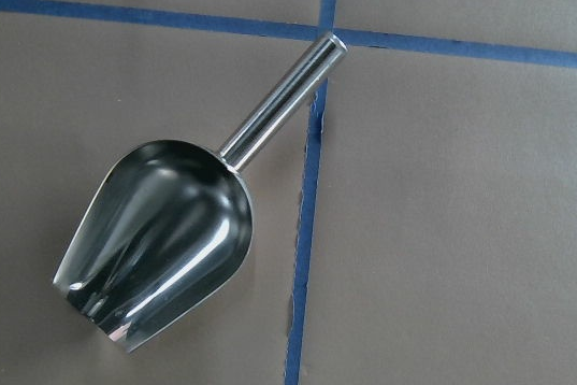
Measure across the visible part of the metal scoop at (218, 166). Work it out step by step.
Real size ≈ 23.3 cm
Edges: (88, 318), (333, 34)
Size in pixels = √((333 − 88)² + (318 − 34)²) = 375 px
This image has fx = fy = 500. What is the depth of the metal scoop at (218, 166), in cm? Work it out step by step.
Distance from the camera = focal length × real size ÷ size in pixels = 500 × 23.3 ÷ 375 = 31.1 cm
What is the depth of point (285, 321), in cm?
34.5
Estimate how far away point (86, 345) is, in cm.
34.4
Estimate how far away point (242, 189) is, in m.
0.295
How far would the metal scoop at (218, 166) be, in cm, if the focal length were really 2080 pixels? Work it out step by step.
Distance from the camera = focal length × real size ÷ size in pixels = 2080 × 23.3 ÷ 375 = 129.2 cm
